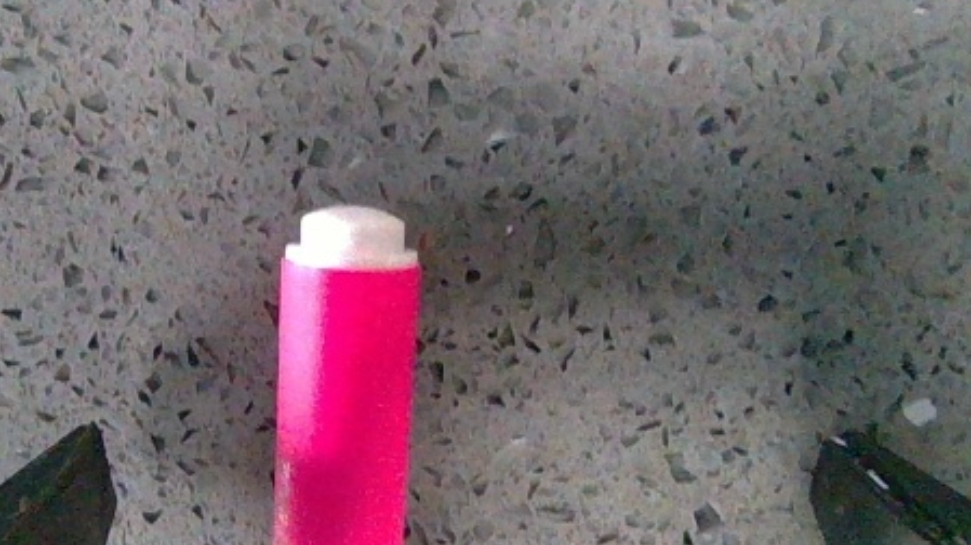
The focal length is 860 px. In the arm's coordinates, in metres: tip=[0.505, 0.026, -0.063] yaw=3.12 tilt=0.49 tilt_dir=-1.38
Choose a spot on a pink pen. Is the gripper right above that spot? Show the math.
Pink pen: pixel (349, 277)
Where the gripper would land: (446, 445)
Error right in the image ≈ -0.009 m
Error up in the image ≈ 0.021 m
Image right, in the arm's axes = (cos(yaw), sin(yaw)) = (cos(3.12), sin(3.12)) = (-1.000, 0.022)
Image up, in the arm's axes = (-sin(yaw), cos(yaw)) = (-0.022, -1.000)
Move = error right × image right + error up × image up = -0.009 × (-1.000, 0.022) + 0.021 × (-0.022, -1.000) = (0.009, -0.021) m
Target = tip + move = (0.505, 0.026) + (0.009, -0.021) = (0.514, 0.005) m
Length of the move = √(0.009² + (-0.021)²) = 0.023 m
Lined up (within 0.02 m)? 0.023 ≥ 0.02, so no
